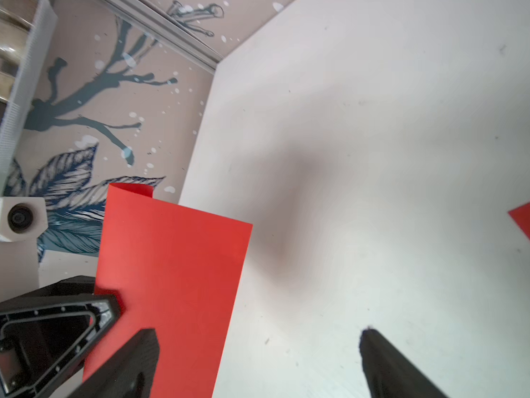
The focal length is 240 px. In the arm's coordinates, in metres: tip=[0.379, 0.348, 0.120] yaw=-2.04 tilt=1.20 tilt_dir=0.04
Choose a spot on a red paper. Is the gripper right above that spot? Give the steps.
Red paper: at (172, 251)
Going straight down, the gripper lands at: (392, 341)
Gap right in the image ≈ -0.067 m
Gap up in the image ≈ 0.047 m
Image right, in the arm's axes = (cos(yaw), sin(yaw)) = (cos(-2.04), sin(-2.04)) = (-0.452, -0.892)
Image up, in the arm's axes = (-sin(yaw), cos(yaw)) = (0.892, -0.452)
Move = gap right × image right + gap up × image up = -0.067 × (-0.452, -0.892) + 0.047 × (0.892, -0.452) = (0.072, 0.039) m
Target = tip + move = (0.379, 0.348) + (0.072, 0.039) = (0.451, 0.387) m
Length of the move = √(0.072² + 0.039²) = 0.082 m
Lined up (within 0.02 m)? 0.082 ≥ 0.02, so no
